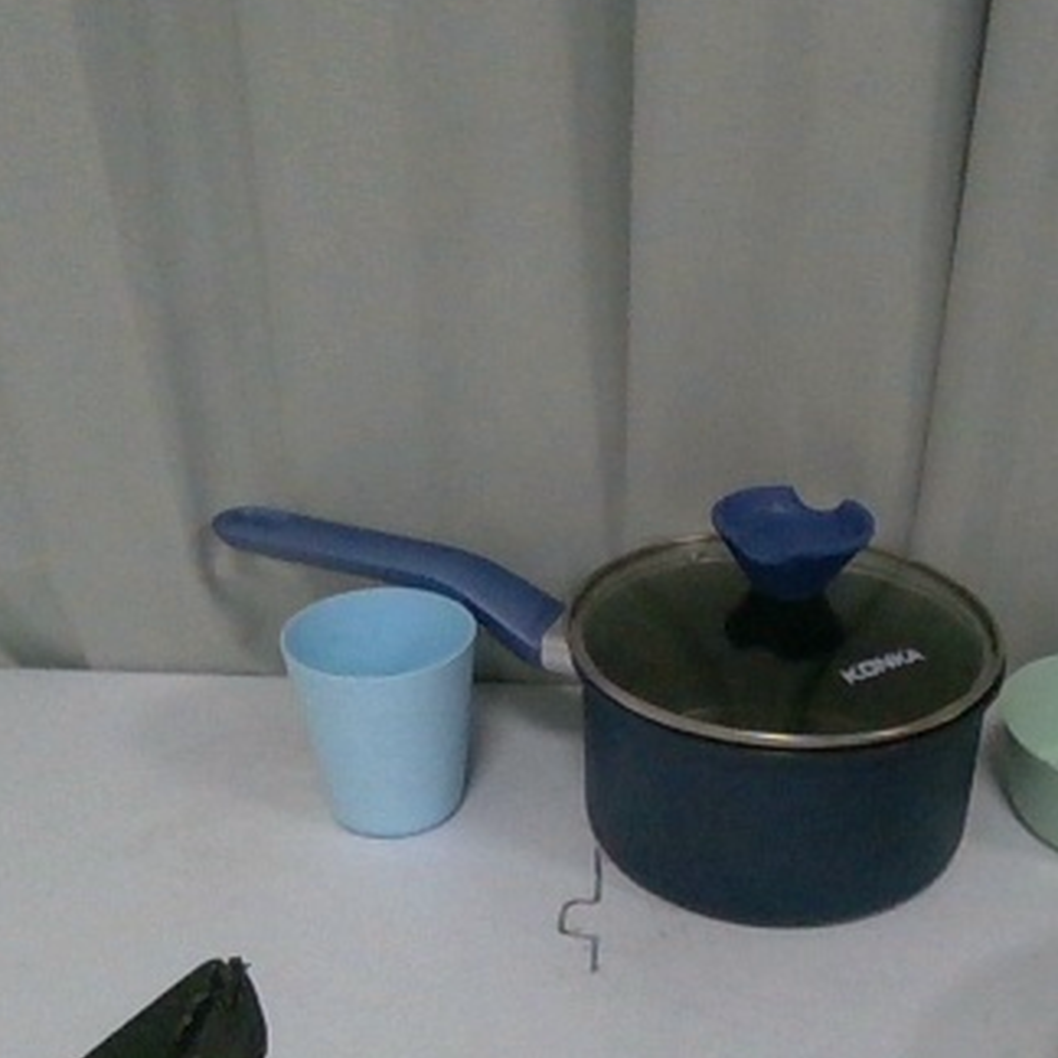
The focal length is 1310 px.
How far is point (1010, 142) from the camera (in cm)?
47.7
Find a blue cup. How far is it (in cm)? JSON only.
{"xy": [360, 638], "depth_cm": 55.8}
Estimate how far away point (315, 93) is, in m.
0.479
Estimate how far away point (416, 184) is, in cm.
49.9
